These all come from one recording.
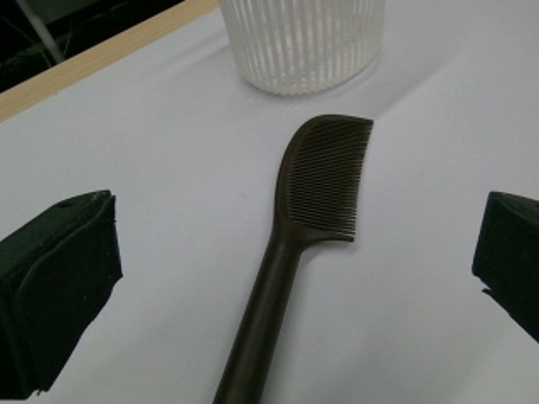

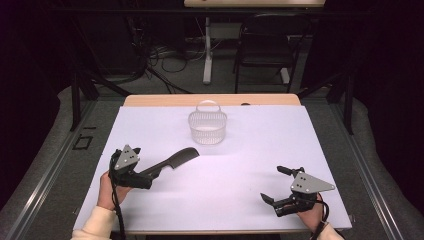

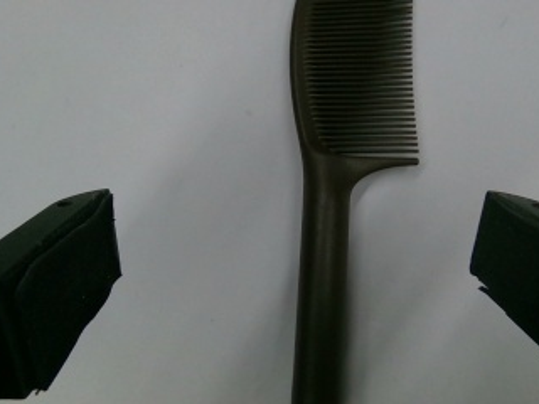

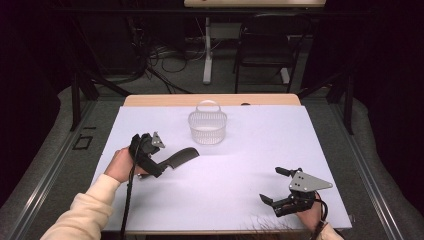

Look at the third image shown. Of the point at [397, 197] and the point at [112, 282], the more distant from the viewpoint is the point at [397, 197].
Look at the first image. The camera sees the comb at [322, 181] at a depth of 0.223 meters.
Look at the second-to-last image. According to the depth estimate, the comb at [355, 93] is 0.149 meters from the camera.
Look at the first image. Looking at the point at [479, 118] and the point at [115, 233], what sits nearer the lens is the point at [115, 233].
